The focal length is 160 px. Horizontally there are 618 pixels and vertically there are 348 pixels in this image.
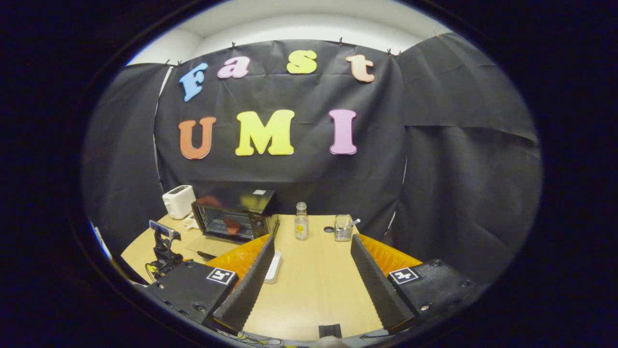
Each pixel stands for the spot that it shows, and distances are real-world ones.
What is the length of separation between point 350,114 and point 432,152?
20.58 inches

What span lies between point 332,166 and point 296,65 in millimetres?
782

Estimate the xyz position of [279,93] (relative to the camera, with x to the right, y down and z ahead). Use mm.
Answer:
(-179, -570, 779)

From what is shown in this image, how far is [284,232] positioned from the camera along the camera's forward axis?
67.7 centimetres

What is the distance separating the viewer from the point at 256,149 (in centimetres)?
85.6

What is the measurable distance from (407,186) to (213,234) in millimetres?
1097

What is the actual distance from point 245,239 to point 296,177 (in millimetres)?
482

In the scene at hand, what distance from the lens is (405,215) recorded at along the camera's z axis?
81.6cm

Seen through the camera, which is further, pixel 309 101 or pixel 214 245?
pixel 309 101

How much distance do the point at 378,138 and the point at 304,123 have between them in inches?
17.78

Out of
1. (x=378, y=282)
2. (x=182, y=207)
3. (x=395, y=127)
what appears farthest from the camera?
(x=395, y=127)

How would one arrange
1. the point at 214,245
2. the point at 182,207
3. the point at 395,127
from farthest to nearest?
the point at 395,127 → the point at 182,207 → the point at 214,245

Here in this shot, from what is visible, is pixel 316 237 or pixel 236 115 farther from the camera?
pixel 236 115

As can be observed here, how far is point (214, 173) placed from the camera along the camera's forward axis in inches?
33.99

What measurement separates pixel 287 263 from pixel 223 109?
0.99m

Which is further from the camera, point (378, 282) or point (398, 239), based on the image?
point (398, 239)

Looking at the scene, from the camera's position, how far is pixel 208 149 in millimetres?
824

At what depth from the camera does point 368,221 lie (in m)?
0.96

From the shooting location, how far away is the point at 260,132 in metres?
0.83

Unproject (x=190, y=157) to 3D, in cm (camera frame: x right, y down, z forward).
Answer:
(-82.7, -16.0, 83.2)

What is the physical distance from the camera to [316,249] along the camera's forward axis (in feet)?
1.83

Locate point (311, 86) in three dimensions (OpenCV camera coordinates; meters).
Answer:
(0.010, -0.617, 0.772)

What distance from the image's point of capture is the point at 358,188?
90.9cm
